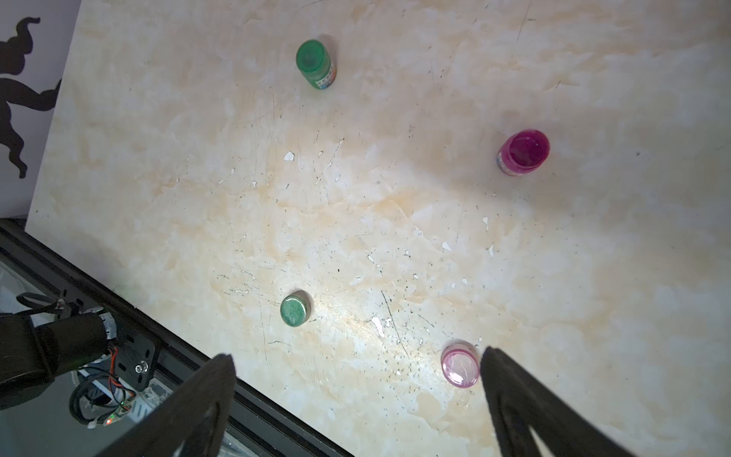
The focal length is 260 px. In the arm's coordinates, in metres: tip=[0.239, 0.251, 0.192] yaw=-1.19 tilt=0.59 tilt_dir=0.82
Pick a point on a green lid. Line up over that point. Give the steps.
Green lid: at (295, 307)
Where the gripper would land: (404, 285)
Offset right in the image ≈ -0.120 m
Offset up in the image ≈ -0.027 m
Image right, in the arm's axes = (cos(yaw), sin(yaw)) = (cos(-1.19), sin(-1.19)) = (0.372, -0.928)
Image up, in the arm's axes = (-sin(yaw), cos(yaw)) = (0.928, 0.372)
Move = offset right * image right + offset up * image up = -0.120 * (0.372, -0.928) + (-0.027) * (0.928, 0.372) = (-0.070, 0.101) m
New position = tip + move = (0.239, 0.251) + (-0.070, 0.101) = (0.169, 0.352) m
Distance to move = sqrt((-0.070)^2 + 0.101^2) = 0.123 m
Already lined up (within 0.02 m)? 0.123 >= 0.02, so no
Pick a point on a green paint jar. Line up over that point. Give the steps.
Green paint jar: at (316, 65)
Where the gripper would land: (404, 285)
Offset right in the image ≈ -0.085 m
Offset up in the image ≈ 0.208 m
Image right, in the arm's axes = (cos(yaw), sin(yaw)) = (cos(-1.19), sin(-1.19)) = (0.372, -0.928)
Image up, in the arm's axes = (-sin(yaw), cos(yaw)) = (0.928, 0.372)
Move = offset right * image right + offset up * image up = -0.085 * (0.372, -0.928) + 0.208 * (0.928, 0.372) = (0.161, 0.156) m
New position = tip + move = (0.239, 0.251) + (0.161, 0.156) = (0.400, 0.407) m
Distance to move = sqrt(0.161^2 + 0.156^2) = 0.224 m
Already lined up (within 0.02 m)? 0.224 >= 0.02, so no
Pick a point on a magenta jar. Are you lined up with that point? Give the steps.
Magenta jar: at (524, 151)
Where the gripper would land: (404, 285)
Offset right in the image ≈ 0.103 m
Offset up in the image ≈ 0.115 m
Image right, in the arm's axes = (cos(yaw), sin(yaw)) = (cos(-1.19), sin(-1.19)) = (0.372, -0.928)
Image up, in the arm's axes = (-sin(yaw), cos(yaw)) = (0.928, 0.372)
Move = offset right * image right + offset up * image up = 0.103 * (0.372, -0.928) + 0.115 * (0.928, 0.372) = (0.145, -0.053) m
New position = tip + move = (0.239, 0.251) + (0.145, -0.053) = (0.384, 0.198) m
Distance to move = sqrt(0.145^2 + (-0.053)^2) = 0.154 m
Lined up (within 0.02 m)? 0.154 >= 0.02, so no
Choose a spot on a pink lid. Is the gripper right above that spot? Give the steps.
Pink lid: at (460, 367)
Where the gripper would land: (404, 285)
Offset right in the image ≈ 0.053 m
Offset up in the image ≈ -0.067 m
Image right, in the arm's axes = (cos(yaw), sin(yaw)) = (cos(-1.19), sin(-1.19)) = (0.372, -0.928)
Image up, in the arm's axes = (-sin(yaw), cos(yaw)) = (0.928, 0.372)
Move = offset right * image right + offset up * image up = 0.053 * (0.372, -0.928) + (-0.067) * (0.928, 0.372) = (-0.042, -0.074) m
New position = tip + move = (0.239, 0.251) + (-0.042, -0.074) = (0.197, 0.177) m
Distance to move = sqrt((-0.042)^2 + (-0.074)^2) = 0.085 m
Lined up (within 0.02 m)? 0.085 >= 0.02, so no
